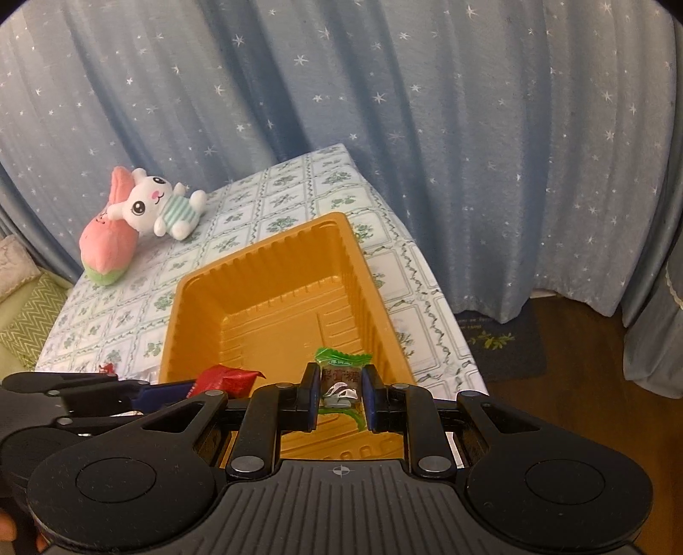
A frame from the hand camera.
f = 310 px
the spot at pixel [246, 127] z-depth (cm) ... 61.6
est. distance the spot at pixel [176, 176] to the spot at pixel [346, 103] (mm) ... 514
